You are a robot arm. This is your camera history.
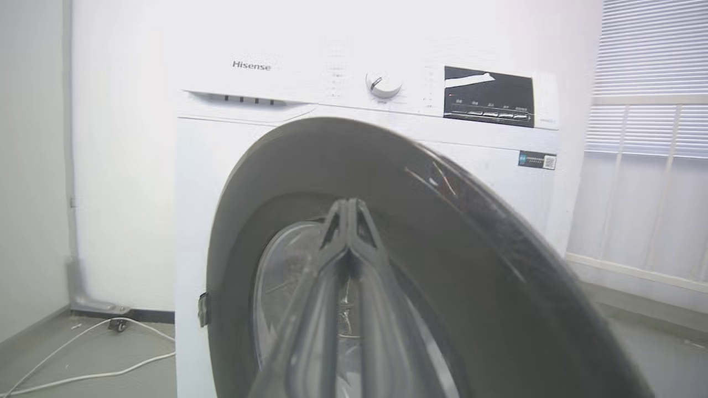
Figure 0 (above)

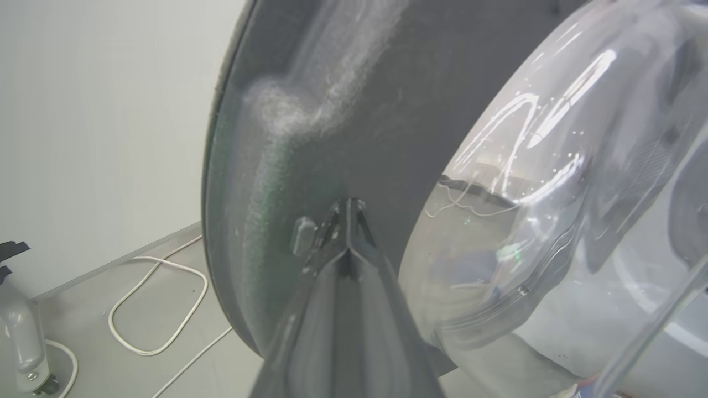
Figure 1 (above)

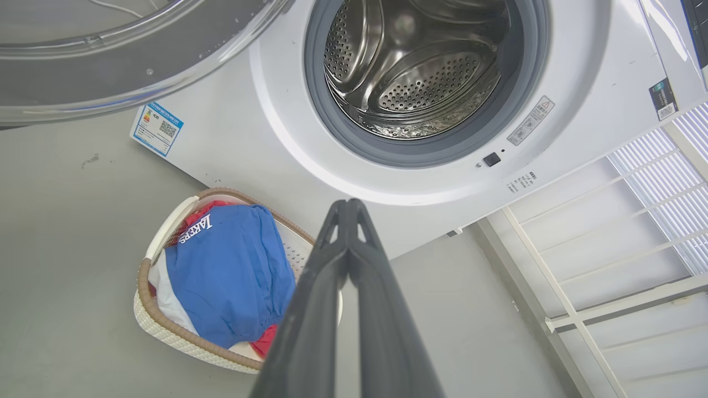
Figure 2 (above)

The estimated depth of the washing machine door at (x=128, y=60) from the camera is 0.227 metres.
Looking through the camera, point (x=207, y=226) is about 0.427 metres away.
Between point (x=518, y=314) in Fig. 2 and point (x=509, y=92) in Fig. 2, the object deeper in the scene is point (x=518, y=314) in Fig. 2.
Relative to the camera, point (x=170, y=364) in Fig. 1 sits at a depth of 0.551 metres.
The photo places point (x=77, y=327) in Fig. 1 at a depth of 0.597 metres.
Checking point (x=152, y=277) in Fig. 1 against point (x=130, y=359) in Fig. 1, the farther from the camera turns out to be point (x=152, y=277) in Fig. 1.
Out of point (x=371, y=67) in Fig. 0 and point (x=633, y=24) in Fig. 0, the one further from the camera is point (x=633, y=24) in Fig. 0.
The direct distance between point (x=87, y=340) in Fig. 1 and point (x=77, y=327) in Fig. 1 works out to 0.054 metres.
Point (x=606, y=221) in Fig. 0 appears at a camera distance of 1.501 metres.
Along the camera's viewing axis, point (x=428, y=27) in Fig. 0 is 0.441 metres out.
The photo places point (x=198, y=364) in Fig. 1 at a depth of 0.555 metres.
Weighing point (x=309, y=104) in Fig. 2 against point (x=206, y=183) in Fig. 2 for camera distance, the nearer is point (x=309, y=104) in Fig. 2.
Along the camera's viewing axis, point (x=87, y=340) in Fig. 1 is 0.575 metres out.
